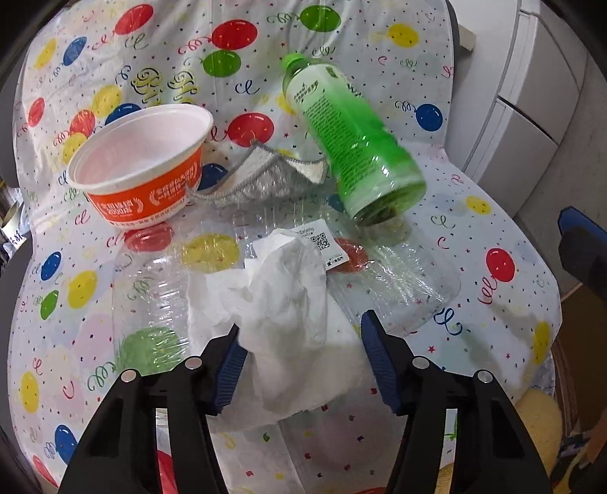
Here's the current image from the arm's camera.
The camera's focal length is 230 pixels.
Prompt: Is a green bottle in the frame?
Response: yes

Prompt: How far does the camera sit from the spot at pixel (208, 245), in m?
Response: 0.170

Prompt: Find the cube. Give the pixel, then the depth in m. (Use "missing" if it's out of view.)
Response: missing

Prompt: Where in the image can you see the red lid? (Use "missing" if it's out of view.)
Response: missing

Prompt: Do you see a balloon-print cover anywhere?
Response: yes

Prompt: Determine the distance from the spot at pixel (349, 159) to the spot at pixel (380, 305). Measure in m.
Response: 0.106

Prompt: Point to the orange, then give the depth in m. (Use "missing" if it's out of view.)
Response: missing

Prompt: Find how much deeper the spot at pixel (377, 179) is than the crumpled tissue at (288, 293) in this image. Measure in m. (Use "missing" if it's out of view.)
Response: 0.032

